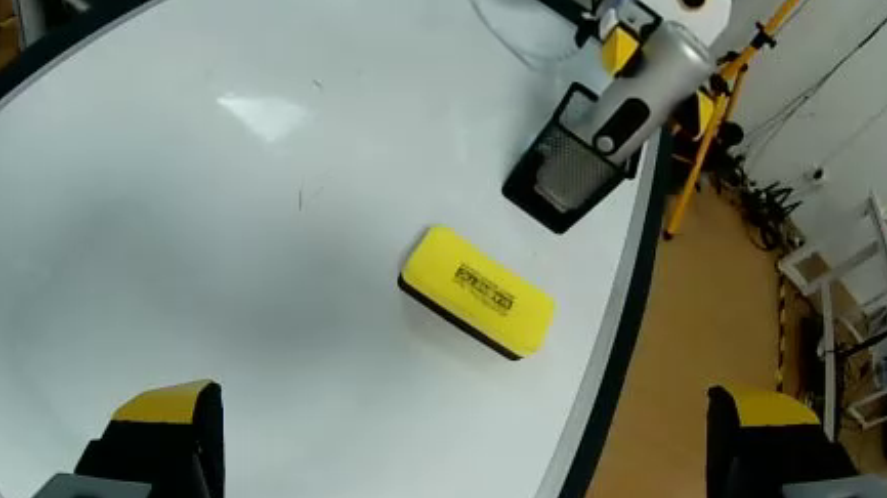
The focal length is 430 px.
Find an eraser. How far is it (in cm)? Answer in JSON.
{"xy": [476, 289], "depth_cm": 29.4}
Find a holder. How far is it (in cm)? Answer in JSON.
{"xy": [558, 181], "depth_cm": 35.6}
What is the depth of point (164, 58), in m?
0.322
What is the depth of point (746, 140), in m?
2.193
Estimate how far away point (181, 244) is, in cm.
25.0
